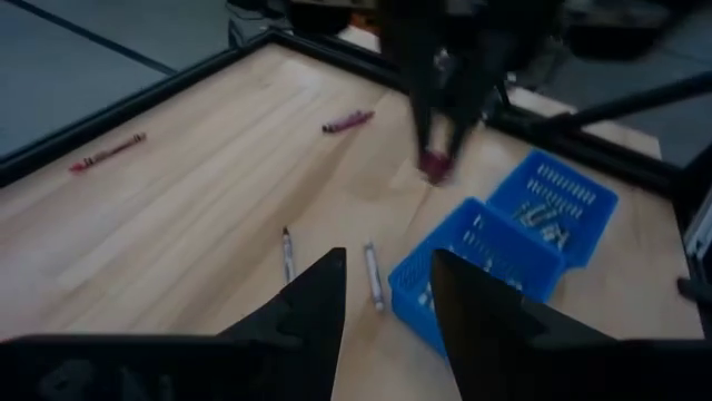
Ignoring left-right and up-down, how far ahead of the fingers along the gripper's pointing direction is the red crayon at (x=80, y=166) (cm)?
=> 29.5
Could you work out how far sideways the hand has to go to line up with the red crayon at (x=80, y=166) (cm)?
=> left by 32.5
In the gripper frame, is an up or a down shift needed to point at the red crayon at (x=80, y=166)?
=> down
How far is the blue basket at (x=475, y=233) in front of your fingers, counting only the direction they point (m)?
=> 0.272
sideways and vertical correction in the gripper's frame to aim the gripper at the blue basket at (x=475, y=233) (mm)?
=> right by 120, down by 114
